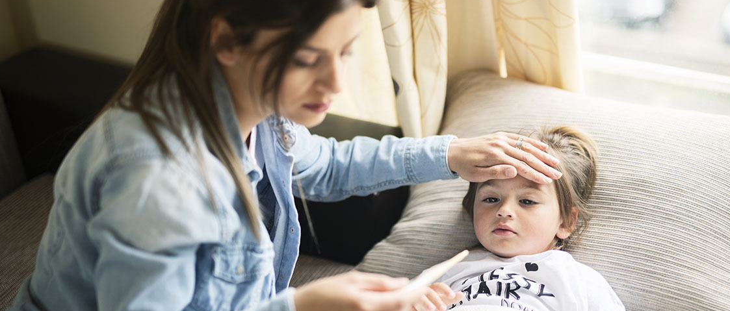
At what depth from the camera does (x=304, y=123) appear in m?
0.82

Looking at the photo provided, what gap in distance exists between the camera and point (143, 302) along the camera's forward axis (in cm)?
71

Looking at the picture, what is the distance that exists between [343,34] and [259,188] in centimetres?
41

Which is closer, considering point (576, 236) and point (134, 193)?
point (134, 193)

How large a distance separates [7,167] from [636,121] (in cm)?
152

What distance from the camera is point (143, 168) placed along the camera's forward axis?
0.71 m

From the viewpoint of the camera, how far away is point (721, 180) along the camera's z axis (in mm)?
1139

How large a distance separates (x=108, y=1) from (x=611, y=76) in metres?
1.45

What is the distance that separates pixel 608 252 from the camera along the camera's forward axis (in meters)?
1.13

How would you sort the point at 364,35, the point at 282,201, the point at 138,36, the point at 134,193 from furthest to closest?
1. the point at 138,36
2. the point at 364,35
3. the point at 282,201
4. the point at 134,193

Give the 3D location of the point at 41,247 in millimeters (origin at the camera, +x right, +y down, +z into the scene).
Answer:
(-444, 126, 861)

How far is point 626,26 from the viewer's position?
164 cm

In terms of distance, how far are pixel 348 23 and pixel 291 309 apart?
0.34 meters

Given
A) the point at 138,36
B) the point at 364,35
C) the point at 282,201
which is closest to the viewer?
the point at 282,201

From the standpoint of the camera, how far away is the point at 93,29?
6.22 ft

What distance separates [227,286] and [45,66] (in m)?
1.33

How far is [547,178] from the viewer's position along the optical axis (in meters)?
1.07

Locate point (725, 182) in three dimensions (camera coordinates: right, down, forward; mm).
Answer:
(660, 49, 1139)

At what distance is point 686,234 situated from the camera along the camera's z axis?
3.58 ft

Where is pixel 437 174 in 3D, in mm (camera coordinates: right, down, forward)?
(129, 35, 1114)

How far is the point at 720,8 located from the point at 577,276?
0.84 m

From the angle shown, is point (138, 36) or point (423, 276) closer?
point (423, 276)
